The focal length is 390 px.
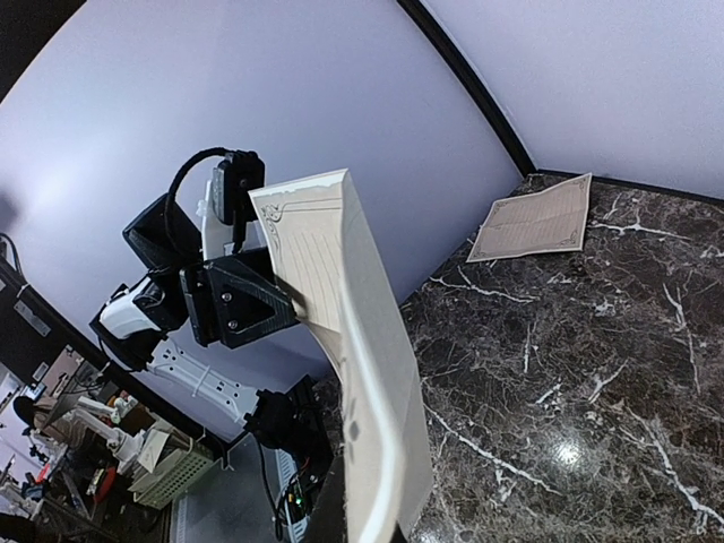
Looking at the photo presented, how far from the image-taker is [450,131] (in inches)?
31.39

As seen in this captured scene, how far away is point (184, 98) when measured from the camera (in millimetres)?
638

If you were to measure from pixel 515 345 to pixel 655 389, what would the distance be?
0.23 meters

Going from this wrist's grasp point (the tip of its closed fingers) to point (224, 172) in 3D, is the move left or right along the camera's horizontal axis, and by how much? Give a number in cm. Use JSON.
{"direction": "left", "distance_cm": 9.1}

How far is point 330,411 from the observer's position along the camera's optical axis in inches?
28.33

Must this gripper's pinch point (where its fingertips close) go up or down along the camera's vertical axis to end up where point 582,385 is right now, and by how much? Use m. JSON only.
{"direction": "down", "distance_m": 0.086}

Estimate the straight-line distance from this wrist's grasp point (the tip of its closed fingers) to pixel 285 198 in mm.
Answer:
147

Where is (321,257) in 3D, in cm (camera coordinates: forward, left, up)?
(19.3, 1.5, 0.8)

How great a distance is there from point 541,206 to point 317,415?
23.87 inches

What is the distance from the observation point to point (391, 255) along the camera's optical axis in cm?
83.3

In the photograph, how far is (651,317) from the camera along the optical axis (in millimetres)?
388

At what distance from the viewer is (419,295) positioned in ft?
2.61

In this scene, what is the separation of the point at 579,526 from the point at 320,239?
38.1 centimetres

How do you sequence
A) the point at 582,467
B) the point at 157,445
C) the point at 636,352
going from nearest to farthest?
the point at 582,467
the point at 636,352
the point at 157,445

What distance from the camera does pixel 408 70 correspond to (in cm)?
73.7

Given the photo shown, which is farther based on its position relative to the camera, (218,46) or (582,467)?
(218,46)

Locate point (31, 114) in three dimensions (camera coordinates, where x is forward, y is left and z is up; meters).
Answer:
(0.545, 0.639, 0.314)

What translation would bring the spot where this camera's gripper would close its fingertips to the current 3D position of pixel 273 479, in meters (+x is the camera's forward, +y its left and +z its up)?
(0.577, 0.152, -0.349)

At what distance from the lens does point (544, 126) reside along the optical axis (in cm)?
69.8

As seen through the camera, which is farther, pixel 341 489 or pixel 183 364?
pixel 183 364

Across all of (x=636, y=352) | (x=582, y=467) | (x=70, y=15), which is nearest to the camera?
(x=582, y=467)

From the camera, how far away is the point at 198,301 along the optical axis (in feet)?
0.92

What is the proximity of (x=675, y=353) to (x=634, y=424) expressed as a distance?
0.326 feet

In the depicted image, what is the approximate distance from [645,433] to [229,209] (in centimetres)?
45.9

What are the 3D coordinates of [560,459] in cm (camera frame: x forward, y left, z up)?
(35.9, -23.6, -21.1)

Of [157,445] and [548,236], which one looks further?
[157,445]

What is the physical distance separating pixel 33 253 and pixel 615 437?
3.347 feet
